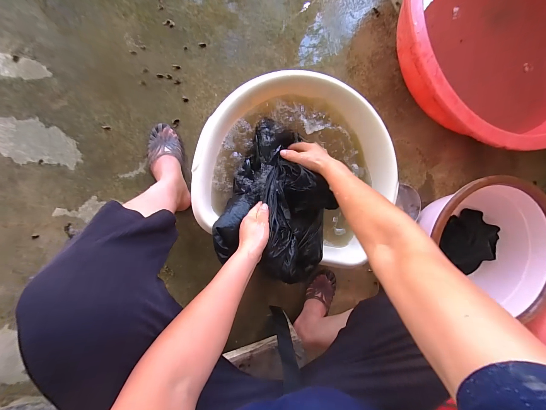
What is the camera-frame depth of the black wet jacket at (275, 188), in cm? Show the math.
Edge pixels: (281, 124), (222, 264)
Physical size across the line of sight ≈ 33.0 cm
Size in the image = sqrt((281 - 222)^2 + (264 - 124)^2) = 152 px
Focal length ≈ 230 px
Depth = focal length * physical size / size in the image = 230 * 33.0 / 152 = 49.9 cm
